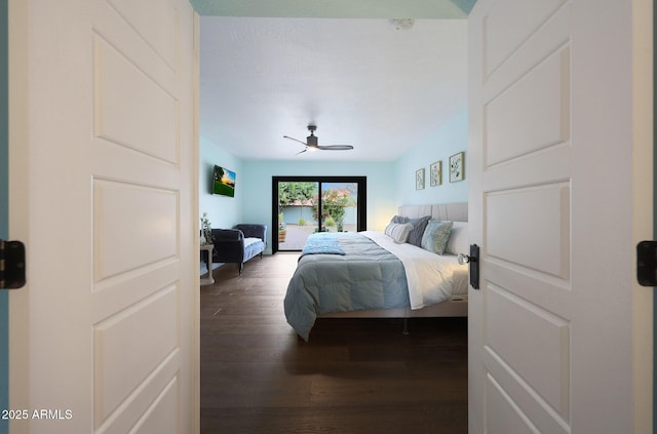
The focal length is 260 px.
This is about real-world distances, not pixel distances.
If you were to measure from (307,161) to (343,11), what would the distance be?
542 centimetres

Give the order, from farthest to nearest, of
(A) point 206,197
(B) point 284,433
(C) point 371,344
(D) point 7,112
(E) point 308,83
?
(A) point 206,197 → (E) point 308,83 → (C) point 371,344 → (B) point 284,433 → (D) point 7,112

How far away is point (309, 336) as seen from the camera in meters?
2.40

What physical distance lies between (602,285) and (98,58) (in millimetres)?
1300

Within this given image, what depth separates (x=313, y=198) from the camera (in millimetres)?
6977

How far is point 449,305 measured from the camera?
2410 millimetres

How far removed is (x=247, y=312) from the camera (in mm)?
2920

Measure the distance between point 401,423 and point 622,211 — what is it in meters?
1.50

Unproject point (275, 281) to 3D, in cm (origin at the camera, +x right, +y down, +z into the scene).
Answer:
(-85, 104, 421)

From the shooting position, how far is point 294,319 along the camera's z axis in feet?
7.45

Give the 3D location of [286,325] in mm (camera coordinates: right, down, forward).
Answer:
(-409, 1071, 2588)

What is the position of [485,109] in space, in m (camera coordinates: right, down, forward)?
(0.63, -0.44, 1.06)

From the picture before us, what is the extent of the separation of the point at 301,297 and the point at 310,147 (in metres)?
2.51

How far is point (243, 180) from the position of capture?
6719 mm

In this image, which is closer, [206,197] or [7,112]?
[7,112]

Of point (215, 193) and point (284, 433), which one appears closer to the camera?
point (284, 433)

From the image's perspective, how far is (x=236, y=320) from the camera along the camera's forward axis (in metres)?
2.70

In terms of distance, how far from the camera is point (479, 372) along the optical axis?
110 centimetres

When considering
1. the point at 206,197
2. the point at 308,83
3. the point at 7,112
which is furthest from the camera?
the point at 206,197

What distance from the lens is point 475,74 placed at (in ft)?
3.72

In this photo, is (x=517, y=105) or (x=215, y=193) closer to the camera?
(x=517, y=105)

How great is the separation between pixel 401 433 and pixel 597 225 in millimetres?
1412

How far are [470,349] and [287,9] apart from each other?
5.95 feet
